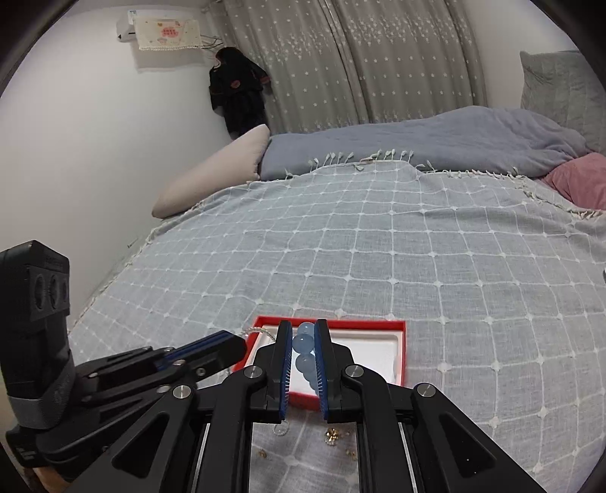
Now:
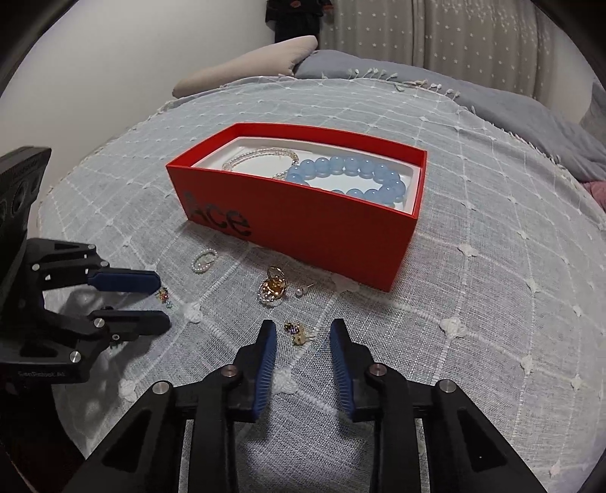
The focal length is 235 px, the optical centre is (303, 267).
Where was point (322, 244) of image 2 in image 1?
hidden
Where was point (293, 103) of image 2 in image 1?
[276, 230]
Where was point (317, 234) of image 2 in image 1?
hidden
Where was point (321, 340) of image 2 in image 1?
hidden
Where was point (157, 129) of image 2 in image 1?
[158, 270]
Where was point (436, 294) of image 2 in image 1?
hidden
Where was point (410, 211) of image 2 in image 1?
[399, 384]
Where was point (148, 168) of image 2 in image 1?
[178, 333]
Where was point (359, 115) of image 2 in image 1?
[338, 235]
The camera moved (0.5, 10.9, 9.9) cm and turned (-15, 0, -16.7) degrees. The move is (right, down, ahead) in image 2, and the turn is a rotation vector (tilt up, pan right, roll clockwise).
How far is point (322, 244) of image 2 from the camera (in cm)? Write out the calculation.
Same point in image 1: hidden, so can't triangulate
Estimated depth ≈ 13.1 cm
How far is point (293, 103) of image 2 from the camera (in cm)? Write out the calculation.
Same point in image 1: (276, 230)
Lens distortion: too large to triangulate
Estimated depth ≈ 41.4 cm
